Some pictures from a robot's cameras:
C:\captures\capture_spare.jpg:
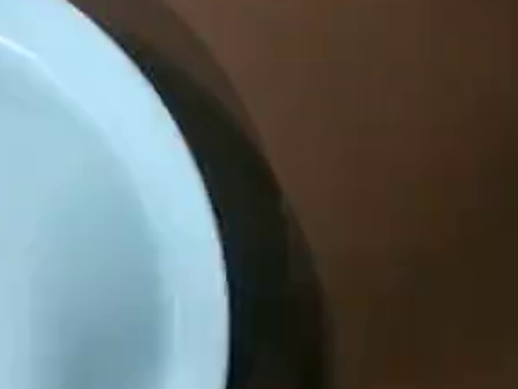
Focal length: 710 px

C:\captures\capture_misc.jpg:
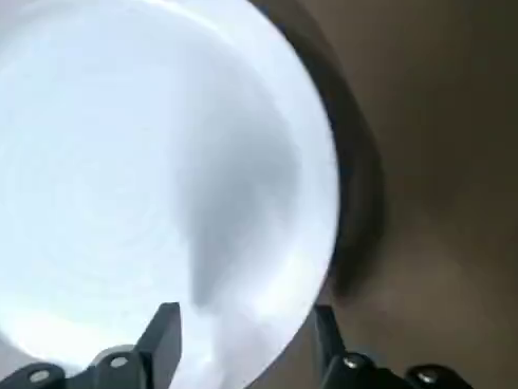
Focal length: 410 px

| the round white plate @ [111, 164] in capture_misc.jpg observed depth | 164 millimetres |
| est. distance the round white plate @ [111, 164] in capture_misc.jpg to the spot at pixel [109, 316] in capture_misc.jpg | 62 millimetres |
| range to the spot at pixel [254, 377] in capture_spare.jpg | 163 millimetres |
